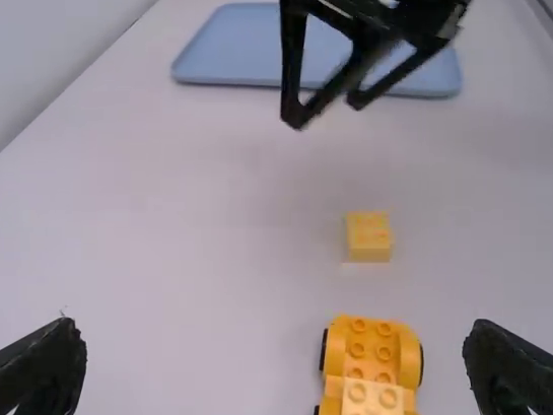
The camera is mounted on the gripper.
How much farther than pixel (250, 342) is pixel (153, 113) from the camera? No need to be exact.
~20 cm
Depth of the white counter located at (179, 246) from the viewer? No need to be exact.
~34 cm
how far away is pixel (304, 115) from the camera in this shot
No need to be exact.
~22 cm
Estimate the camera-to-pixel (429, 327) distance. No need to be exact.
~28 cm
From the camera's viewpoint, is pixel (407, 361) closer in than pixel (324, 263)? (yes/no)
yes
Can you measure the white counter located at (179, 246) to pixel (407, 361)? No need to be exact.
~20 cm
